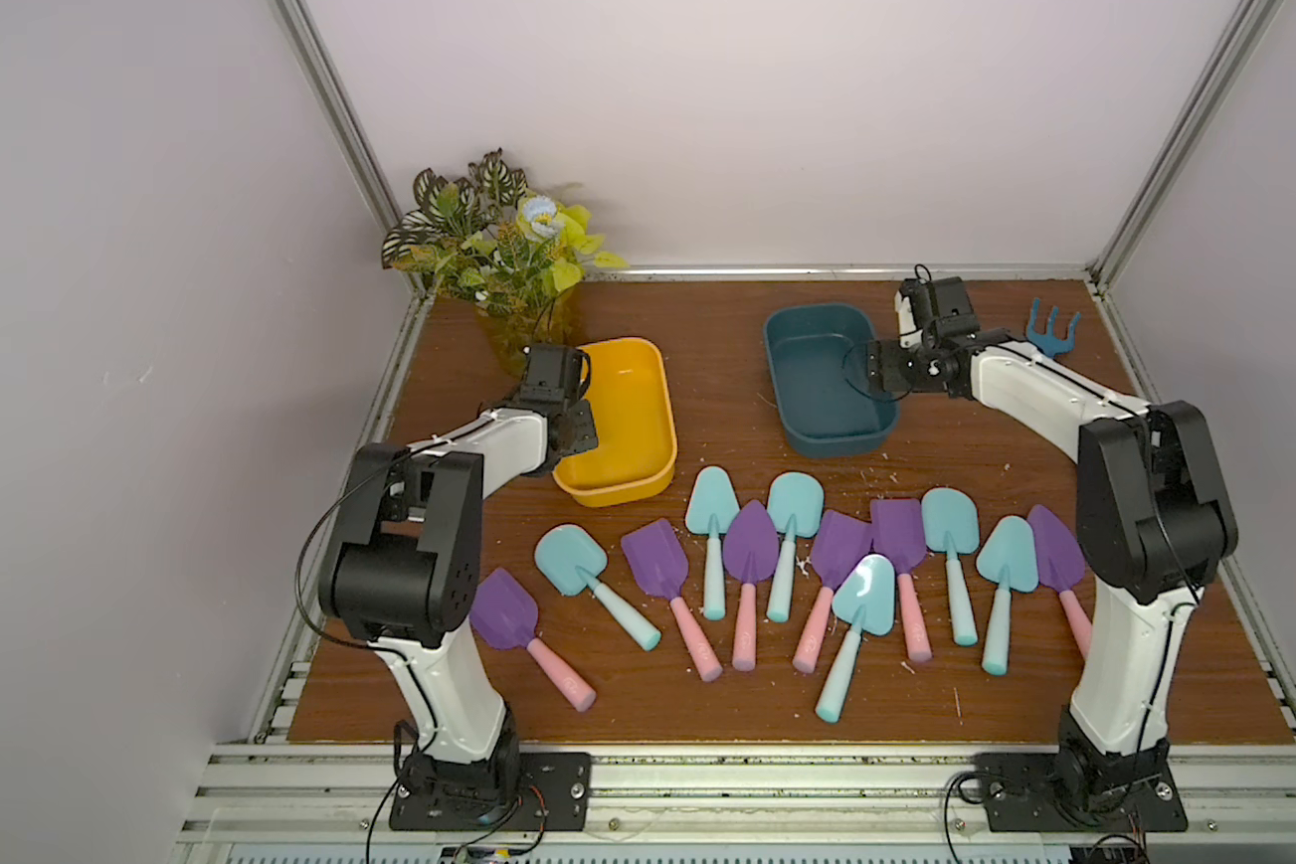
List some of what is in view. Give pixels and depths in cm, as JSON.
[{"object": "teal shovel", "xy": [868, 580], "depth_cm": 88.3}]
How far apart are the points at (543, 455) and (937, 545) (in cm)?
51.5
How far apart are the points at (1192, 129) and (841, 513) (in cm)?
72.4
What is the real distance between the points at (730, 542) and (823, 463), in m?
0.173
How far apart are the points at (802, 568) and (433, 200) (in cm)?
69.8
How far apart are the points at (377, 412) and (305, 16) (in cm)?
56.4
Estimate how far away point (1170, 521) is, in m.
0.537
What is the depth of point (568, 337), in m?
1.135
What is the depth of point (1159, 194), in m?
1.096
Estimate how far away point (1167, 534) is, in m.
0.531
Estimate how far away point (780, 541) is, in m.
0.917
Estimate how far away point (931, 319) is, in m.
0.810
